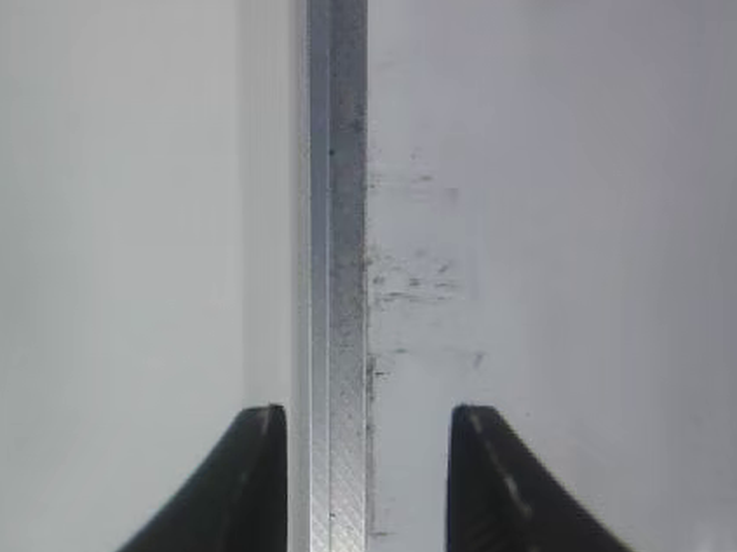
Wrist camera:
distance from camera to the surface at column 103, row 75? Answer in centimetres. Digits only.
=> 21.6
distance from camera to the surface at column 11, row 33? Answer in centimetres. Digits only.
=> 21.0
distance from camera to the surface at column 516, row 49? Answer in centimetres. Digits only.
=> 23.7
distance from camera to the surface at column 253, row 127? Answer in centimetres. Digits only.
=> 22.7
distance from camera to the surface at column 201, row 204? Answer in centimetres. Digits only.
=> 22.7
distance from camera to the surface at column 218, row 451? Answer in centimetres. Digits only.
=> 10.2
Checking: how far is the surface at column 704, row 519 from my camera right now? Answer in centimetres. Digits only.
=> 27.6
